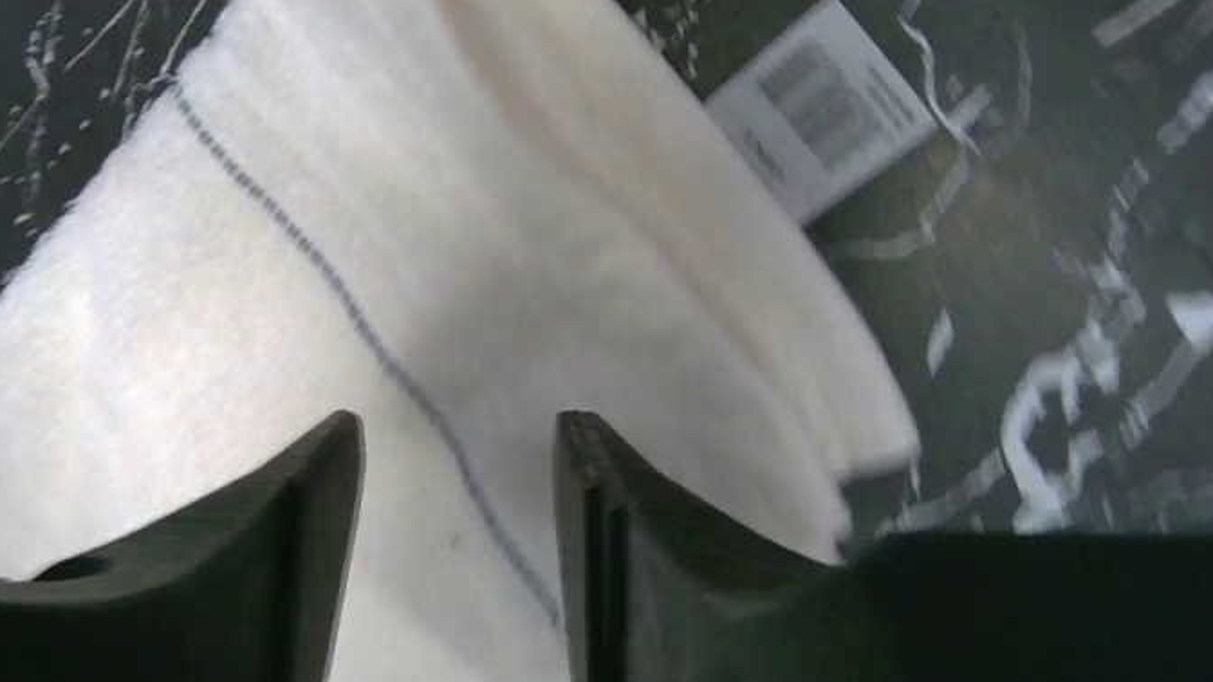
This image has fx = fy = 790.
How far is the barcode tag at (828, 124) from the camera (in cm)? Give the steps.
True size: about 3.1 cm
Edge pixels: (768, 47), (871, 178)
Size in pixels = sqrt((871 - 768)^2 + (178 - 47)^2) = 167 px
Depth = focal length * true size / size in pixels = 790 * 3.1 / 167 = 14.7 cm
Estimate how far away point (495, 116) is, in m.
0.167
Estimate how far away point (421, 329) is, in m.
0.185
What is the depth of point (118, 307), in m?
0.188
